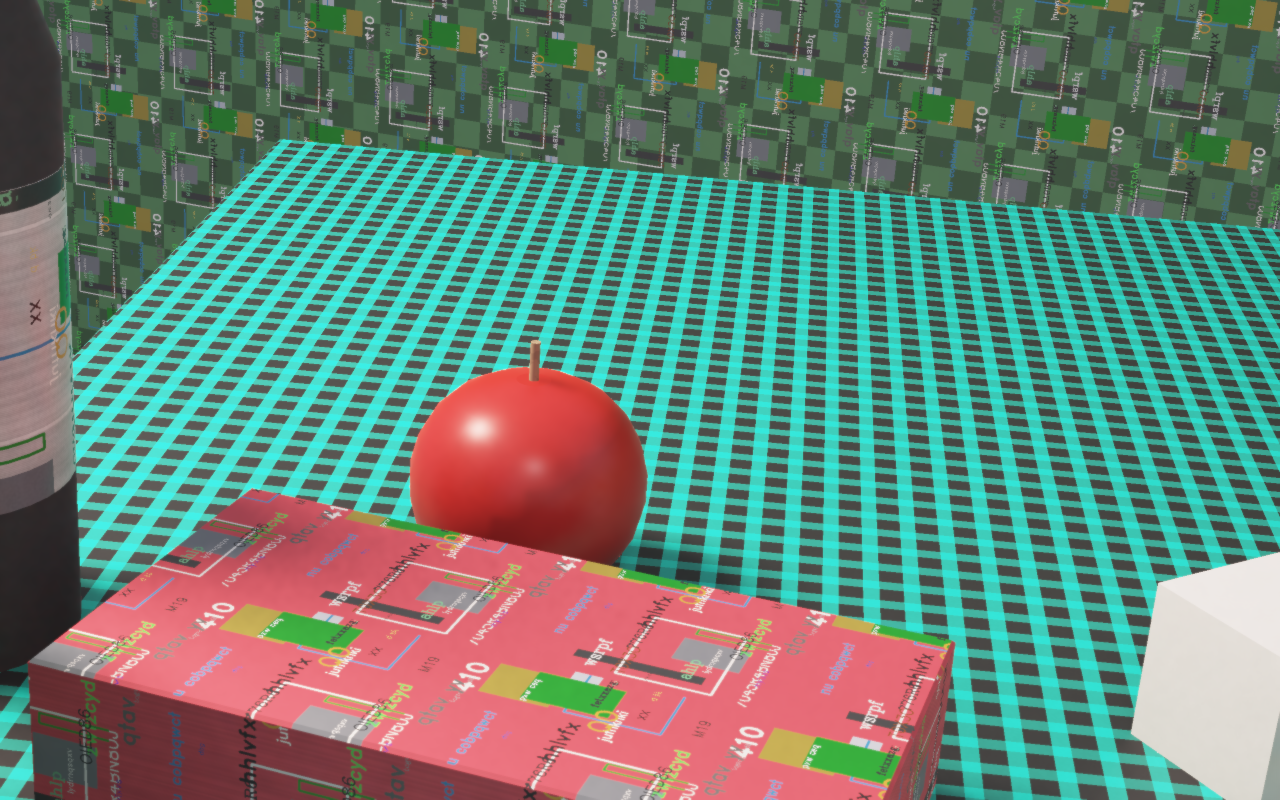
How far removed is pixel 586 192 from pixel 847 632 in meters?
0.443

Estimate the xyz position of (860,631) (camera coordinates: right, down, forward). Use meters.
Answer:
(0.048, 0.050, 0.454)

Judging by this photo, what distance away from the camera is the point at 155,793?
42.1cm

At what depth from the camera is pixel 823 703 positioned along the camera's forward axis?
425 mm

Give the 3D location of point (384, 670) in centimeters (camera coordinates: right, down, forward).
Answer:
(-5.2, 5.5, 42.5)

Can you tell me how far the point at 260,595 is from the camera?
0.451 meters

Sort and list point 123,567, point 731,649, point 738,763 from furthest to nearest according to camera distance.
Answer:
1. point 123,567
2. point 731,649
3. point 738,763

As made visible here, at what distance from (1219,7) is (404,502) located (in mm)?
2012

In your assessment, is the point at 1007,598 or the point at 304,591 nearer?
the point at 304,591

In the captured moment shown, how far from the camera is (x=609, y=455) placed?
0.517m

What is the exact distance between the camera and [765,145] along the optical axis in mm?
2638

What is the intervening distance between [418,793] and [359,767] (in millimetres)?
13

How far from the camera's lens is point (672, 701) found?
16.60 inches

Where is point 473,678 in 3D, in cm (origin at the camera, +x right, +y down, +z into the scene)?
(-3.4, 5.6, 42.5)

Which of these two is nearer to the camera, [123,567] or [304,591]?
[304,591]

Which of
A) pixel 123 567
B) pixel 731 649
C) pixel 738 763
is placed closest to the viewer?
pixel 738 763

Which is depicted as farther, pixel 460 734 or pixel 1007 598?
pixel 1007 598

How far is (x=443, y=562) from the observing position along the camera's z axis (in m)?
0.471

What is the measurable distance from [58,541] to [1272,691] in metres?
0.277

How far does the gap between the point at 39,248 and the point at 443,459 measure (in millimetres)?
111

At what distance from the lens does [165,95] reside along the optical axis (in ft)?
9.525

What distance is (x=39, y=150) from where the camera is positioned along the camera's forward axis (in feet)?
1.488

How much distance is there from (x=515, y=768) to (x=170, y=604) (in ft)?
0.310
